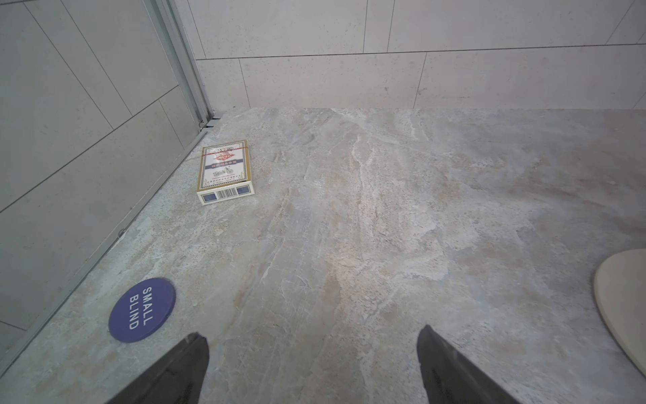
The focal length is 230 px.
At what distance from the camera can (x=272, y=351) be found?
6.00 inches

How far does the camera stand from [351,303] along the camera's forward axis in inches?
6.68

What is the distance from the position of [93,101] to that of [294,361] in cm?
35.6

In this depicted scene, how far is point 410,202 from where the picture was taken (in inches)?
9.16

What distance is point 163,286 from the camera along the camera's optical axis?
0.188 metres

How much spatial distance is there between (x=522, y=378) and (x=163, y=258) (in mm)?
279

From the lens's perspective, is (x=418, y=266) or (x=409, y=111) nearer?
(x=418, y=266)

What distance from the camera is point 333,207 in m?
0.236

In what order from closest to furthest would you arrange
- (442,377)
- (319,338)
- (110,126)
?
(442,377) < (319,338) < (110,126)

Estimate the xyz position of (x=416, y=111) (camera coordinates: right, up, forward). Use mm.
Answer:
(163, 148, 359)

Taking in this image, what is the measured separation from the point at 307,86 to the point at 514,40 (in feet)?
1.034

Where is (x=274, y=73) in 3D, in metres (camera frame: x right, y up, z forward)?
(-0.071, 0.228, 0.397)

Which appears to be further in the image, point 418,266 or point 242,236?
point 242,236

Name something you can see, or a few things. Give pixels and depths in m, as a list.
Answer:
- card box (225, 171): 0.261 m

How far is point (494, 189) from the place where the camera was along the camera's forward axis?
23.6cm

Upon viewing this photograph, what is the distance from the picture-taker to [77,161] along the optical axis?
0.260 metres

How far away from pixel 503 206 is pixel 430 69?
0.823 ft

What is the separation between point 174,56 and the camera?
374mm
